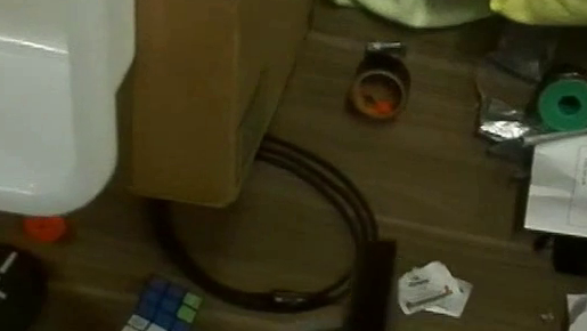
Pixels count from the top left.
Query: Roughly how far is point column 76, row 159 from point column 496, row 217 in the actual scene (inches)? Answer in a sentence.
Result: The estimated distance from point column 496, row 217 to point column 76, row 159 is 19.6 inches.
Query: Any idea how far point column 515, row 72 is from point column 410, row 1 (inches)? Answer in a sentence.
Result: Going straight from point column 515, row 72 to point column 410, row 1 covers 4.2 inches.
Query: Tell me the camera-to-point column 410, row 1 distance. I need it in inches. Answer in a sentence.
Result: The distance between the lens and point column 410, row 1 is 25.4 inches.
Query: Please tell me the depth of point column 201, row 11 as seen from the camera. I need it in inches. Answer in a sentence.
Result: The camera sees point column 201, row 11 at a depth of 15.8 inches.
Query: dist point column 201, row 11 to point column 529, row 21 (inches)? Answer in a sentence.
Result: Taking depth into account, point column 201, row 11 and point column 529, row 21 are 10.3 inches apart.
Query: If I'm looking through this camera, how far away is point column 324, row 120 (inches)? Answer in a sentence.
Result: In this image, the depth of point column 324, row 120 is roughly 29.1 inches.
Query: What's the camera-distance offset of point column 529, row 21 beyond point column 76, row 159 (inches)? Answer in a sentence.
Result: How much farther point column 529, row 21 is than point column 76, row 159 from the camera: 8.6 inches.
